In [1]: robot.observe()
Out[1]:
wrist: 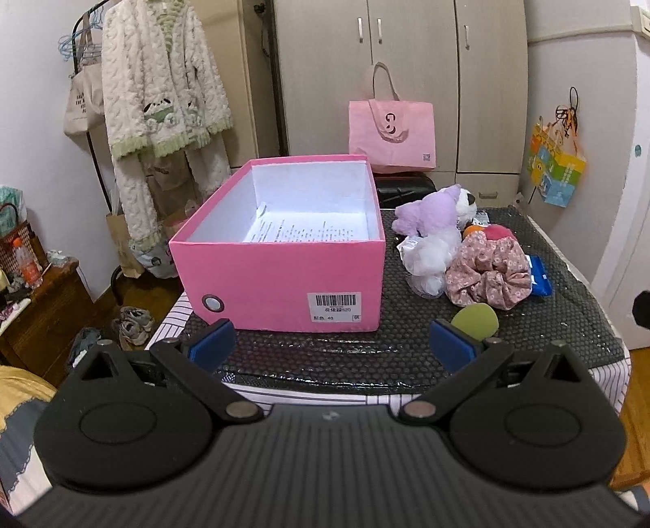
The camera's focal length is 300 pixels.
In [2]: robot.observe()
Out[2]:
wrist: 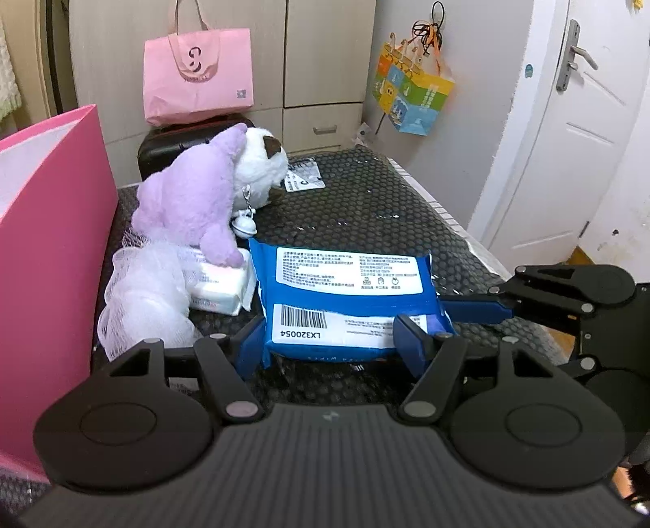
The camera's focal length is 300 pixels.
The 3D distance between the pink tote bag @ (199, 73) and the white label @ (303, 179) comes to 636 millimeters.
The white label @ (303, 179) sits 312 millimeters from the camera.
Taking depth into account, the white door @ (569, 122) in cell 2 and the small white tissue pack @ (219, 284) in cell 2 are 978 millimeters apart.
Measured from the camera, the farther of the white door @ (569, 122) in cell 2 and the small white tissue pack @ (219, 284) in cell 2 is the white door.
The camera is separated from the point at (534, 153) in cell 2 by 665 millimeters.
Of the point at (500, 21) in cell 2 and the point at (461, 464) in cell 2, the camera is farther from the point at (500, 21) in cell 2.
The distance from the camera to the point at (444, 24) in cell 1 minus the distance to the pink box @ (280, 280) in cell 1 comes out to 590 millimeters.
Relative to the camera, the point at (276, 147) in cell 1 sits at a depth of 1409 millimeters.
